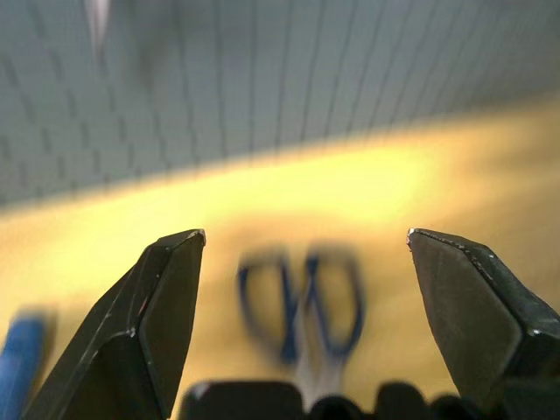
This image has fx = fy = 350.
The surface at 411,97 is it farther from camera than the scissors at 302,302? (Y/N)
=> Y
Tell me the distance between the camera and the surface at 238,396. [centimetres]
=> Maybe 5.3cm.
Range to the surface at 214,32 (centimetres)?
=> 24.7cm from the camera.
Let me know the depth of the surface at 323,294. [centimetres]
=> The surface at 323,294 sits about 22.8cm away.
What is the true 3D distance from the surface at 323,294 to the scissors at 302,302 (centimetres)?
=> I get 1.5cm.
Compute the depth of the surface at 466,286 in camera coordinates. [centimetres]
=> About 7.8cm from the camera.
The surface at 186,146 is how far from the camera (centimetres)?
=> Somewhere near 30.4cm.
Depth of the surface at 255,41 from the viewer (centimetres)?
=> Depth: 26.5cm.
